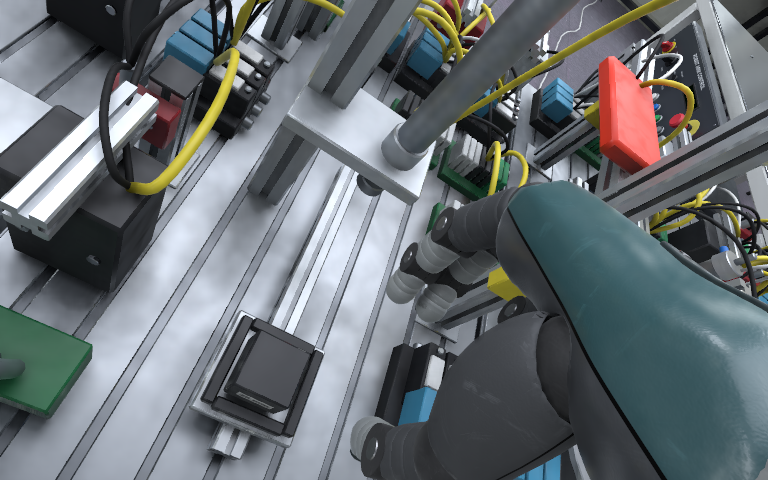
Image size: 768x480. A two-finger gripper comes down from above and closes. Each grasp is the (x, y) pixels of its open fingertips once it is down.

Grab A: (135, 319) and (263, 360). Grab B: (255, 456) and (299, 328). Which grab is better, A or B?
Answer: B

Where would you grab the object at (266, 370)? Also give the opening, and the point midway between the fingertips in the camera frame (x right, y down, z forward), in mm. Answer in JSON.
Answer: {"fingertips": [[193, 359], [315, 410]], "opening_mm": 90, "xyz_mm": [-85, 98, 307]}

